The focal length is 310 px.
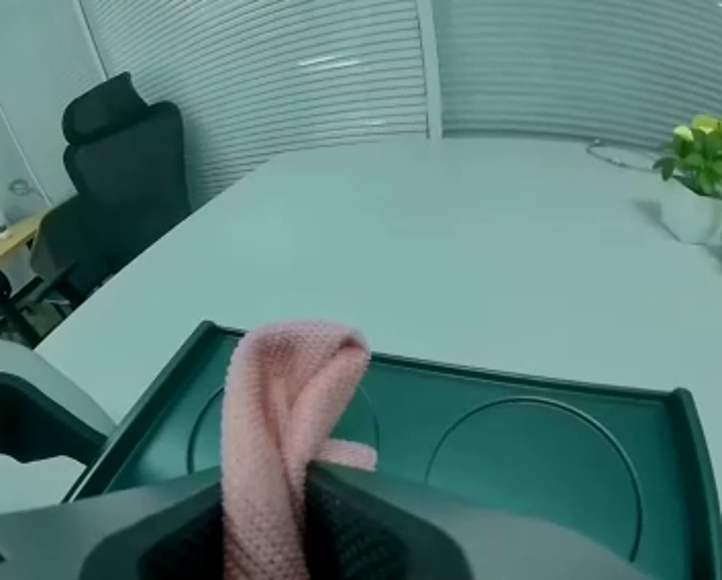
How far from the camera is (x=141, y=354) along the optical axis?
23.6 cm

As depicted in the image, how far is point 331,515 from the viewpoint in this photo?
0.076 metres

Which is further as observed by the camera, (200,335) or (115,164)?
(115,164)

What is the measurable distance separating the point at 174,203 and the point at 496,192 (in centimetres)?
90.5

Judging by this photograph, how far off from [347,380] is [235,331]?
0.090 meters

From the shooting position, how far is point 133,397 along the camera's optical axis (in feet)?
0.647

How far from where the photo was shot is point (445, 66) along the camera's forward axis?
2.060 ft

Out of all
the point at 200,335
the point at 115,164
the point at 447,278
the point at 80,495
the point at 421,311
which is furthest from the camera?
the point at 115,164

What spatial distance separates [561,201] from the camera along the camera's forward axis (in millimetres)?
399

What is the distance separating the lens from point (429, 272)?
0.299m

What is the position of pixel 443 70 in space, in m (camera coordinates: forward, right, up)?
(0.635, 0.208, 0.497)

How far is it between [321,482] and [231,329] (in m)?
0.105

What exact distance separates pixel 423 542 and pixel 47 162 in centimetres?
200.1

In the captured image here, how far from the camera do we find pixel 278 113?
761 mm

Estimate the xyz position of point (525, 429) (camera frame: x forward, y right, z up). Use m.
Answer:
(0.109, 0.065, -0.052)

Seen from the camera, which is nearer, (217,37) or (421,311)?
(421,311)

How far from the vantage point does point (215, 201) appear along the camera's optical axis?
56.7 centimetres

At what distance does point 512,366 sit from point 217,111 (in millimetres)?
971

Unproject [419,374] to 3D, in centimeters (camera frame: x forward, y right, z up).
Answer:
(13.3, 2.6, -3.6)

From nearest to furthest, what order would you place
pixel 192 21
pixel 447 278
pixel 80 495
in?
pixel 80 495 → pixel 447 278 → pixel 192 21

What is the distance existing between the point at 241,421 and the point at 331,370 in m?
0.032

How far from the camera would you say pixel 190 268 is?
35.4 centimetres
